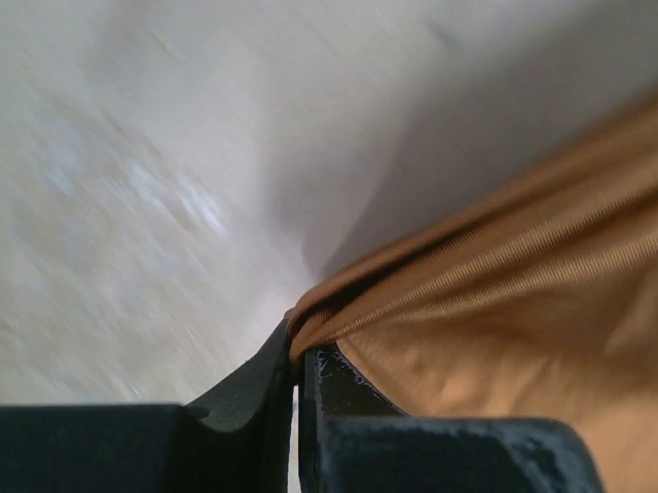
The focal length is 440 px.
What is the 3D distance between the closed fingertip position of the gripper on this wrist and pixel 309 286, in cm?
4.1

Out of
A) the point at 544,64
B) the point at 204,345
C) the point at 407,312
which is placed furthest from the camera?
the point at 204,345

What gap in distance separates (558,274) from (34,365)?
241mm

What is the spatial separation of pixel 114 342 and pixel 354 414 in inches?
6.73

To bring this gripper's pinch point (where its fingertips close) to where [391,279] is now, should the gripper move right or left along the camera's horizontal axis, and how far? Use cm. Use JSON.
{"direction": "right", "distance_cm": 3.1}

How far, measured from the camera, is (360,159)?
16.3 centimetres

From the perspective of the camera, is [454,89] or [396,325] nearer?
[454,89]

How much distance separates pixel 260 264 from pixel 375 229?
5.0cm

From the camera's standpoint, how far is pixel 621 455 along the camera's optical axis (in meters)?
0.200

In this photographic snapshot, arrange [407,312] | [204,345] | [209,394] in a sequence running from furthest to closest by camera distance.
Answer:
1. [204,345]
2. [407,312]
3. [209,394]

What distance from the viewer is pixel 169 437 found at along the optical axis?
0.120 feet

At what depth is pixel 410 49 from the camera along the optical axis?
146mm

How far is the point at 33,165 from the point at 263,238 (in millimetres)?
93

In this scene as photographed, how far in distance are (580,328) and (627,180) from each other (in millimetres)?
62

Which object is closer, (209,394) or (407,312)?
(209,394)

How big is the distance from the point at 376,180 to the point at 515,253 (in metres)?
0.056

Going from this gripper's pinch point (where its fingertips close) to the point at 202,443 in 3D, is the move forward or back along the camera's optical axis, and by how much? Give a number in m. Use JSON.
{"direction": "back", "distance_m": 0.105}

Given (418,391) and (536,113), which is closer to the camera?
(536,113)

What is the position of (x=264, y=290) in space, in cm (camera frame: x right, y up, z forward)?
(-2.8, -1.9, 19.0)

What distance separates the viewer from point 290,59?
14.8 cm

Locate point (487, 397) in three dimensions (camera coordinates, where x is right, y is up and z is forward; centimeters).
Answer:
(6.9, -6.6, 19.2)

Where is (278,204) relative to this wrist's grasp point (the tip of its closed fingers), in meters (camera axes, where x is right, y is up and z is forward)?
(-0.012, 0.043, 0.024)

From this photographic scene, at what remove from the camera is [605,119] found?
0.498 feet

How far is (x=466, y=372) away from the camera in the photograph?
0.188 meters

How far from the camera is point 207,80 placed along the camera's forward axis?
15.3cm

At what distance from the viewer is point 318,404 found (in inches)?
3.05

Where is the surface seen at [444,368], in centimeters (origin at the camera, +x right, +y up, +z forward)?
(4.9, -5.2, 18.7)
